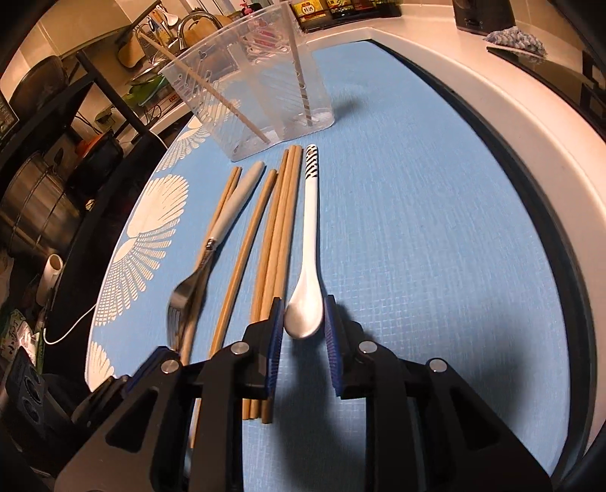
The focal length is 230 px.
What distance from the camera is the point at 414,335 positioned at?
0.10 m

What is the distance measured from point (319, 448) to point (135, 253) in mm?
312

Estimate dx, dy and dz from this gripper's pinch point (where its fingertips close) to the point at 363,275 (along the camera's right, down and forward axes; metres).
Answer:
(0.034, -0.021, 0.004)

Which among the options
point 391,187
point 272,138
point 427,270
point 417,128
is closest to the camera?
point 427,270

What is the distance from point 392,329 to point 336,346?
44mm

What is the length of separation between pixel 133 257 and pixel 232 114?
0.746 ft

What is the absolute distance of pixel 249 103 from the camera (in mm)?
214

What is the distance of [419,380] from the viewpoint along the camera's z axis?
6.6 centimetres

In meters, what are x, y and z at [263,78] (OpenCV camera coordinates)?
(-0.040, -0.174, 0.189)

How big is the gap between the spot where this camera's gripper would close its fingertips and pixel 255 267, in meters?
0.06

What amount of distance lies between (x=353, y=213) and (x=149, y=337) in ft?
0.71

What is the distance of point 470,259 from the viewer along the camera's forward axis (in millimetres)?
109

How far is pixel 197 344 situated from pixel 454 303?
172 millimetres

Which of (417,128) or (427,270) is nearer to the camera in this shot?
(427,270)

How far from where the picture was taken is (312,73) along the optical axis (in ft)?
0.61

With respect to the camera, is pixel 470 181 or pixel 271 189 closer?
pixel 470 181

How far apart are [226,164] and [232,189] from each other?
6.9cm

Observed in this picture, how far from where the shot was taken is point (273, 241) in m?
0.17

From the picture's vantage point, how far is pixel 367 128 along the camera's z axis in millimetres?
205

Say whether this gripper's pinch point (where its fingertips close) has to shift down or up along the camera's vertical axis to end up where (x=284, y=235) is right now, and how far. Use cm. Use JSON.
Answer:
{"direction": "up", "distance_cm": 4.6}

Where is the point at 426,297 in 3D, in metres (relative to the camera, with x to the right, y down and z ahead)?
(0.067, 0.026, 0.111)

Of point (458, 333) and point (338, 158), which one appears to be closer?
point (458, 333)

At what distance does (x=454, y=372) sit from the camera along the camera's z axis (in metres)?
0.06

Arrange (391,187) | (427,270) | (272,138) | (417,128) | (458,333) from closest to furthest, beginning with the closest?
(458,333) < (427,270) < (391,187) < (417,128) < (272,138)

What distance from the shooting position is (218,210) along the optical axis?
8.71 inches

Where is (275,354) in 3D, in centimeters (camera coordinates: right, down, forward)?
(-1.1, 4.3, 8.8)

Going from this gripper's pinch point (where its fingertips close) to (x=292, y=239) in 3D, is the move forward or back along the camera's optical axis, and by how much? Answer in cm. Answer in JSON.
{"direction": "forward", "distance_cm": 3.9}
